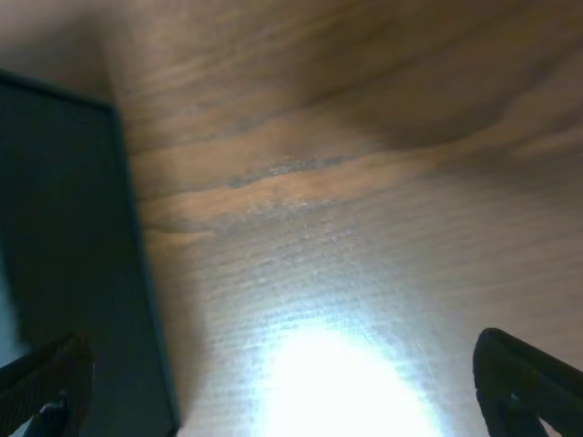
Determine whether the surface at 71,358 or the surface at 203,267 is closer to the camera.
the surface at 71,358
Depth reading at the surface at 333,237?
7.2 inches
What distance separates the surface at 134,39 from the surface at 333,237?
5.6 inches
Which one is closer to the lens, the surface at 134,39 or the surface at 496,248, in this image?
the surface at 496,248
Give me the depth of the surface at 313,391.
7.5 inches
